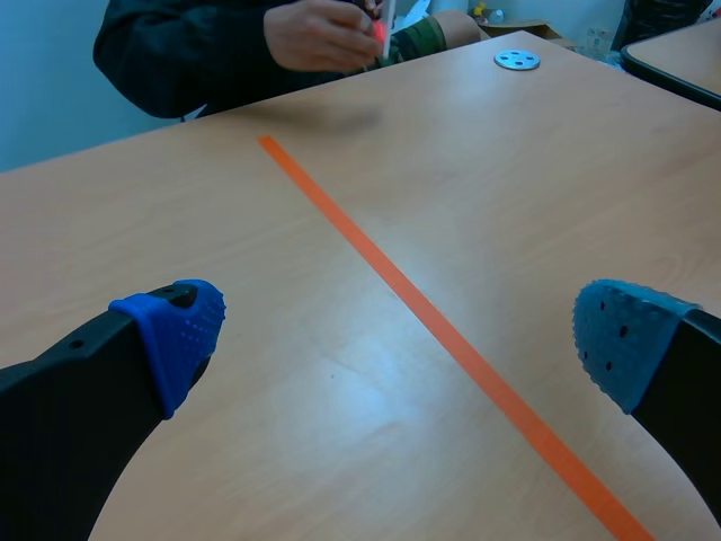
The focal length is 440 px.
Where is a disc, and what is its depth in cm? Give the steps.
Pixel: (517, 59)
Edge pixels: (493, 60), (540, 60)
Apparent size = 540 - 493 = 47 px
True size ~ 7.2 cm
Depth = focal length * true size / apparent size = 440 * 7.2 / 47 = 67.4 cm
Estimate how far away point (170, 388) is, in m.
0.095
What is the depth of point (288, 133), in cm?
55.2
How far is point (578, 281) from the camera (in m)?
0.399
